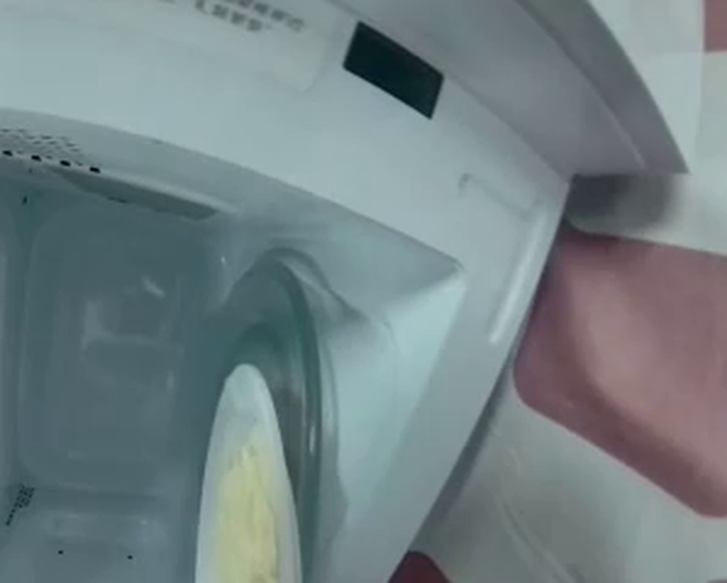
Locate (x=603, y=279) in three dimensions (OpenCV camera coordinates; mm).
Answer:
(73, -7, 109)

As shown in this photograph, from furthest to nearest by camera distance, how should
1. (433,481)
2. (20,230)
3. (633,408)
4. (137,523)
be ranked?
(137,523) → (20,230) → (433,481) → (633,408)

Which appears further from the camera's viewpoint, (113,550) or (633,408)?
(113,550)

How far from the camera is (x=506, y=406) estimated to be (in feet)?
0.399

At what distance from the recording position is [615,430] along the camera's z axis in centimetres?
9.1

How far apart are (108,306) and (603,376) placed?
0.311m

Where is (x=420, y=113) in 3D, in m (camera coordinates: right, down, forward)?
(0.013, -0.038, 0.081)

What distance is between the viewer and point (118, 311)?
0.847ft

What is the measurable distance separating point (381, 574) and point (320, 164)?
135 mm

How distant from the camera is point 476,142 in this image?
9.0 centimetres

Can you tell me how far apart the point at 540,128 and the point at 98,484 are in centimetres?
39.5

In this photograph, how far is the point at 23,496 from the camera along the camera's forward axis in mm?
202

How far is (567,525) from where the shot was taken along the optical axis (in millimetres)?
89

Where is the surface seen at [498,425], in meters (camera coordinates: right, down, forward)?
(0.048, 0.044, 0.121)

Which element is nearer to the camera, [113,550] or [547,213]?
[547,213]

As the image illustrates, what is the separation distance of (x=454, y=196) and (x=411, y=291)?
31 millimetres

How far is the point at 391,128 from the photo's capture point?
78mm

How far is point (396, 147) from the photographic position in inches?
3.12

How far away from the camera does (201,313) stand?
294 millimetres

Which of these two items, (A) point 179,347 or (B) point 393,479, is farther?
(A) point 179,347

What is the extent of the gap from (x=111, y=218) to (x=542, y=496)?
31.3 cm

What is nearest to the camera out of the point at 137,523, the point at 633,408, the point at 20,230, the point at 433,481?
the point at 633,408
